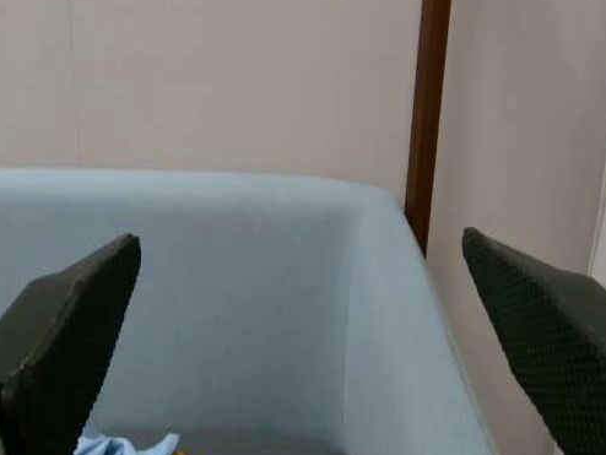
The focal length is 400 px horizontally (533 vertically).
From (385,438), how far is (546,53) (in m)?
0.73

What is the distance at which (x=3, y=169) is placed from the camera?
76.6cm

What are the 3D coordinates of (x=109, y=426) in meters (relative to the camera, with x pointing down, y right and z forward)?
(0.295, -0.382, 0.746)

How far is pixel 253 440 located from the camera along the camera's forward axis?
0.74 meters

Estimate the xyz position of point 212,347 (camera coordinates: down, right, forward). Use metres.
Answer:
(0.175, -0.175, 0.757)

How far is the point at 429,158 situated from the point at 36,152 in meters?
0.82

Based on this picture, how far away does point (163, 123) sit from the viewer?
841 millimetres

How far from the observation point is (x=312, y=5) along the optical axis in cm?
83.4

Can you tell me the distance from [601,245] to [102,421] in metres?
1.05

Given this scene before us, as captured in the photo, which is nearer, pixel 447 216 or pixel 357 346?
pixel 357 346

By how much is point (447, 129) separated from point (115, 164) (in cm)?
72.2

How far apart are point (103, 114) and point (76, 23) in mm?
144

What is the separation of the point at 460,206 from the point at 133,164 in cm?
73.3

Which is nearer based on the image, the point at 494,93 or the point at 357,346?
the point at 357,346

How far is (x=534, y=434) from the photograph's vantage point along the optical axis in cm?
107.1

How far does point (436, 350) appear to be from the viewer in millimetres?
508

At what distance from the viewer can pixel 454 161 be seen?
2.989 ft

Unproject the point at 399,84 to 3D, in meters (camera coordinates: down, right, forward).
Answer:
(-0.228, 0.203, 0.879)

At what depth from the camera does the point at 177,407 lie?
75.8 centimetres

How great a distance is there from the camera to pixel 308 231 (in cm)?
75.9
